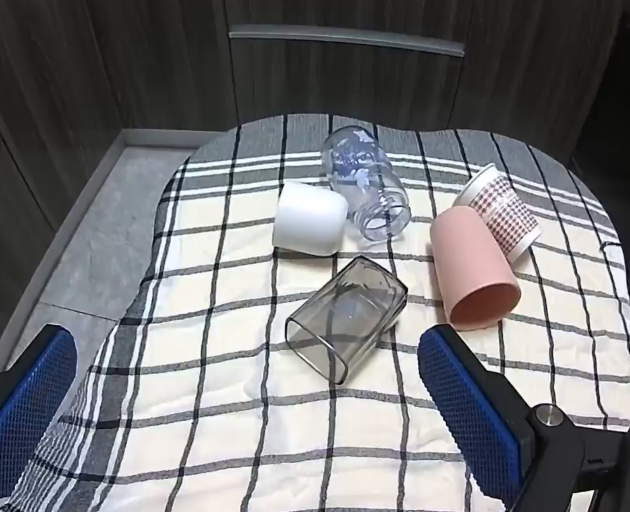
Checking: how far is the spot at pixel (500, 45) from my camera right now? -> about 34.3 inches
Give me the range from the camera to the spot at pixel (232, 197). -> about 18.8 inches
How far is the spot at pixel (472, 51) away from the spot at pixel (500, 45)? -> about 3.1 inches
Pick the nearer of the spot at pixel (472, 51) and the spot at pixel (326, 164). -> the spot at pixel (326, 164)
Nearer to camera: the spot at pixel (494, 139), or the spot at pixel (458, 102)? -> the spot at pixel (494, 139)
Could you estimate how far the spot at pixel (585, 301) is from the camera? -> about 16.0 inches
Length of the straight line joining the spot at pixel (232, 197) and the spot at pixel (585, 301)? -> about 17.3 inches
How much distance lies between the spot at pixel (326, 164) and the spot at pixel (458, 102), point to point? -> about 29.3 inches
